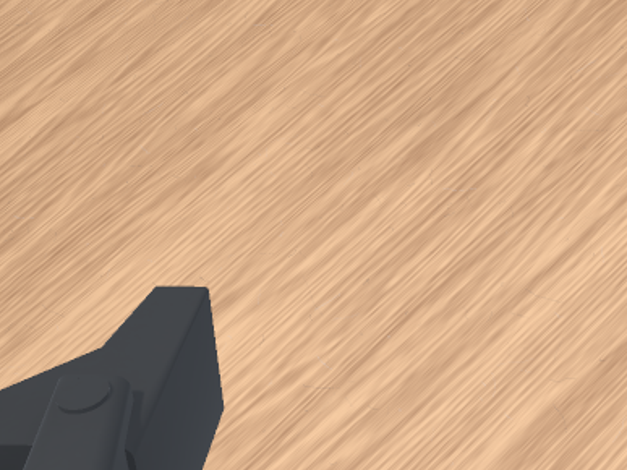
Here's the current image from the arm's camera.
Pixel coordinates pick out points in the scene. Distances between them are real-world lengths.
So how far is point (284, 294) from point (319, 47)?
Close to 16 centimetres.
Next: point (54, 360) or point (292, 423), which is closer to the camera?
Pretty sure it's point (292, 423).
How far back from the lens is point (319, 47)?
44 centimetres.
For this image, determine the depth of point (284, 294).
Around 37 centimetres.
